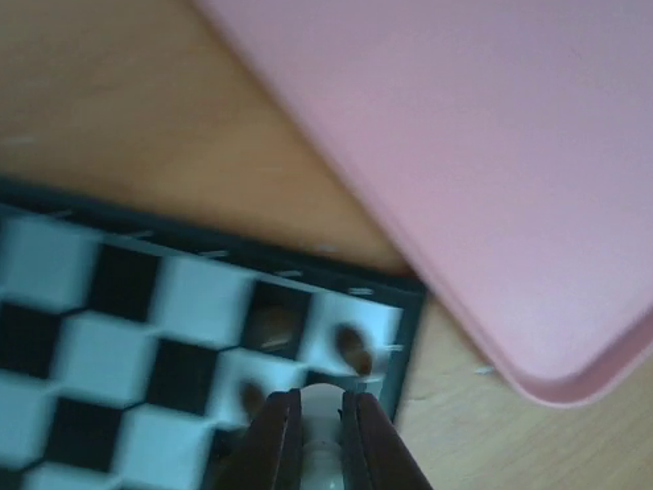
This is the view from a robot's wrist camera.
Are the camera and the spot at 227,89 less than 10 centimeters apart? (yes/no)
no
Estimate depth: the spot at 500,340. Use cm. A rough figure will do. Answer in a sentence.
The depth is 24 centimeters.
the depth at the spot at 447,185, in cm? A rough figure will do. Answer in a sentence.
It's 24 centimeters away.
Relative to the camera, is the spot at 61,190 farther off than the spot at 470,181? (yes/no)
no
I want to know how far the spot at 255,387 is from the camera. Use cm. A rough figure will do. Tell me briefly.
21 centimeters, roughly.
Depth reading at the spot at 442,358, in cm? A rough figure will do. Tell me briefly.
Roughly 24 centimeters from the viewpoint.
